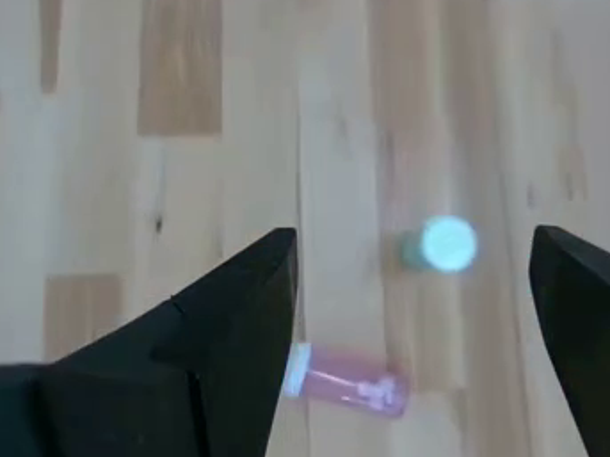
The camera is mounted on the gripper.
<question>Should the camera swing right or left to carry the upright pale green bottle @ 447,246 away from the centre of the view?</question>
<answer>Left</answer>
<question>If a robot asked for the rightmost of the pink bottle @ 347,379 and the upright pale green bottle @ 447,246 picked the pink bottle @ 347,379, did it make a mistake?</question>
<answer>Yes</answer>
